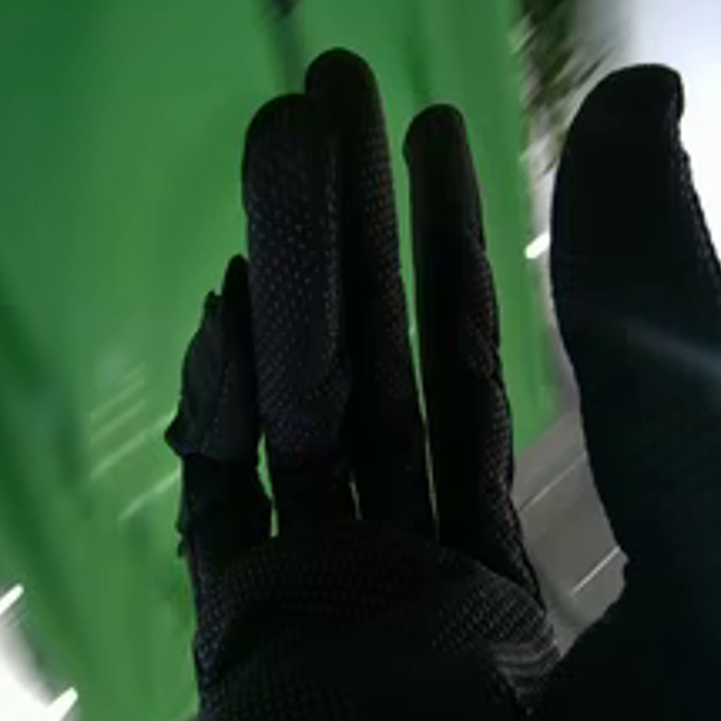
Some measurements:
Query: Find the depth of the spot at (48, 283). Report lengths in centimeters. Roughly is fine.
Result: That's 105 cm.
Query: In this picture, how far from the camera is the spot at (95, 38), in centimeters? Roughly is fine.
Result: That's 101 cm.
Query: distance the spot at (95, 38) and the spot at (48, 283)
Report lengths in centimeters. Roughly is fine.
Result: ~40 cm
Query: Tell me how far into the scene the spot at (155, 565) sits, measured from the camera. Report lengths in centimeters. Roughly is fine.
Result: 122 cm, roughly.
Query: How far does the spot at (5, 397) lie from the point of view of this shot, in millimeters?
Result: I'd estimate 1042 mm.
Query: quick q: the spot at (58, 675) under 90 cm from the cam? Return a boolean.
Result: false
